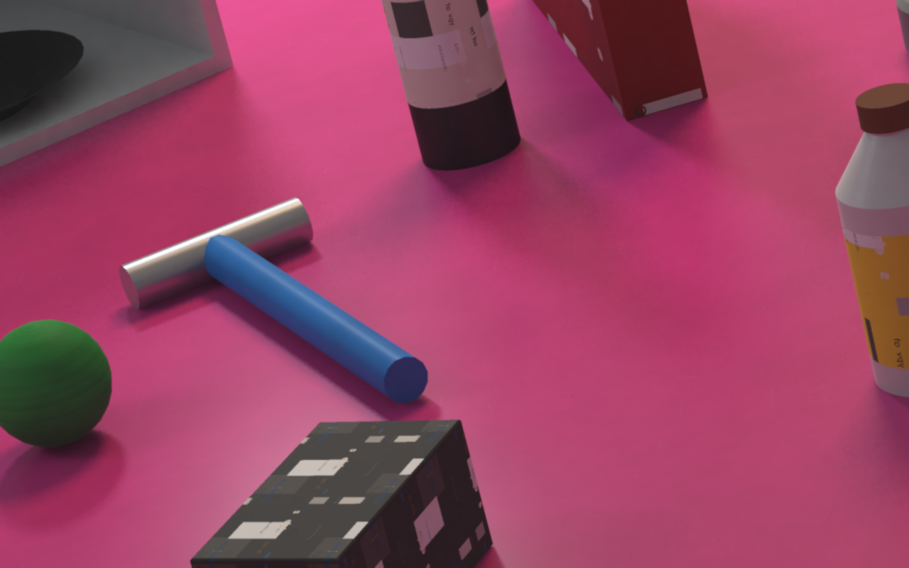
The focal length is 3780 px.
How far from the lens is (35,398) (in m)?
1.95

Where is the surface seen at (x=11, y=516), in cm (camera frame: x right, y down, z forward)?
(-22.5, 11.8, 191.7)

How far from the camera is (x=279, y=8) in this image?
2.60m

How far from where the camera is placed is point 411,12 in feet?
7.18

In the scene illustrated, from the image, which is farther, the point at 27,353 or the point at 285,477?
the point at 27,353

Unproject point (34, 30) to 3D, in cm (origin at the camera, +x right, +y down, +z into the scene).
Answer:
(-28.6, -17.3, 257.8)

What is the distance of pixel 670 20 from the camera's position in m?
2.22

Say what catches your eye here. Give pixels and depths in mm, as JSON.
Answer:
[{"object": "box", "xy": [361, 503], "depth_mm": 1674}, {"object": "ball", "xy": [52, 383], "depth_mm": 1945}]

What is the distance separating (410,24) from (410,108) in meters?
0.06

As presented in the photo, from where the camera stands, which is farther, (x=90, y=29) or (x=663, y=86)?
(x=90, y=29)

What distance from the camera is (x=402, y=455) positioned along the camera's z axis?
1.71 m

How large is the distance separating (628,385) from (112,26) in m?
0.82

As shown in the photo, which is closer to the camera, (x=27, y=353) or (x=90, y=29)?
(x=27, y=353)

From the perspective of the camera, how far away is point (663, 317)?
6.411 ft

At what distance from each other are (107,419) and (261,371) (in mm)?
85

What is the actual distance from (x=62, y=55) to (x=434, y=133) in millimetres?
400

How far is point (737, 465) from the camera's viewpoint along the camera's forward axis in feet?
5.82

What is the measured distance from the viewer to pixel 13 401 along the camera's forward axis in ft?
6.40
